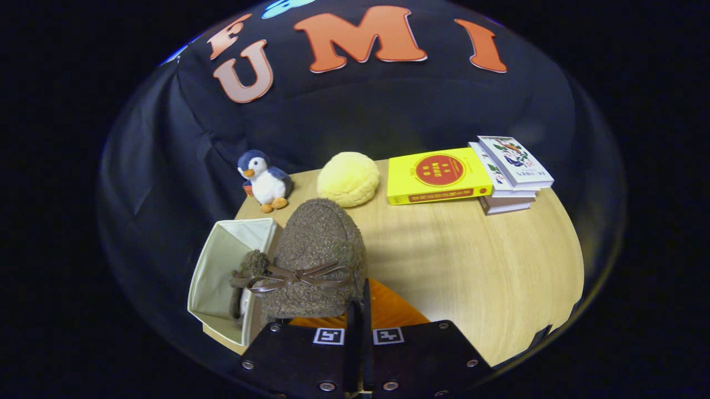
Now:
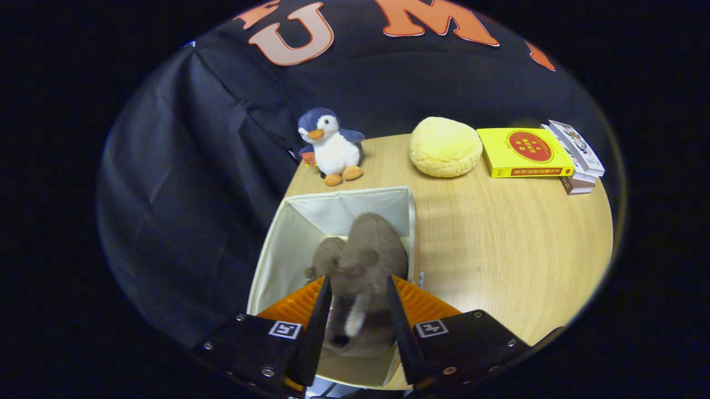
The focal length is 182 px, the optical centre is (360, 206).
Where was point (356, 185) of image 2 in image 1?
[282, 213]
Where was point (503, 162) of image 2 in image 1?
[400, 190]
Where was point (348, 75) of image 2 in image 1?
[285, 115]
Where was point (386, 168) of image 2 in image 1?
[306, 198]
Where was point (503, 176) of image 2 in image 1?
[402, 203]
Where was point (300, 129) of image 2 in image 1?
[238, 169]
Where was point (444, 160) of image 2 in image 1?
[335, 193]
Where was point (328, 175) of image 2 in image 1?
[262, 204]
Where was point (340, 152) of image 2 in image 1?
[269, 187]
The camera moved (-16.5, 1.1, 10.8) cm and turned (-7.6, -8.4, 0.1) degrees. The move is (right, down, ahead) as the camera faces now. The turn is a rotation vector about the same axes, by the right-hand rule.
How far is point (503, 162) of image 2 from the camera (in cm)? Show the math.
Same point in image 1: (400, 190)
Lens distortion: too large to triangulate
Depth by eye ≈ 31.1 cm
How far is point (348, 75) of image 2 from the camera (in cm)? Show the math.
Same point in image 1: (285, 115)
Lens distortion: too large to triangulate
Depth by eye ≈ 44.5 cm
